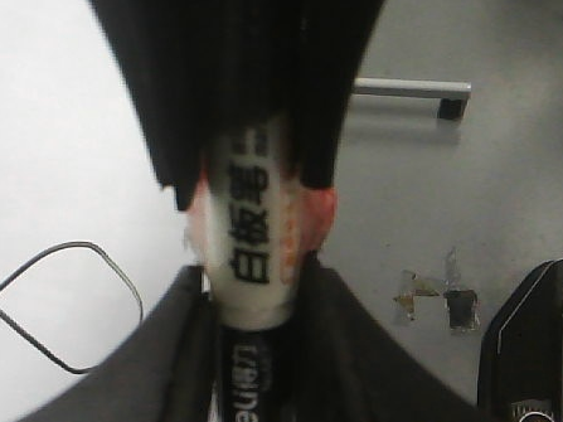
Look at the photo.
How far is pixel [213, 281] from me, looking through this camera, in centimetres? About 10.8 centimetres
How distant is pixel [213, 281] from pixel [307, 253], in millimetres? About 19 millimetres
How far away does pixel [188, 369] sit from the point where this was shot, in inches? About 3.5 inches
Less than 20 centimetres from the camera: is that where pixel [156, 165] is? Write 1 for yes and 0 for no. 1
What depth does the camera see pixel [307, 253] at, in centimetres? About 11.5 centimetres
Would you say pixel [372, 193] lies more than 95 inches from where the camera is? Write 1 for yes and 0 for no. 0
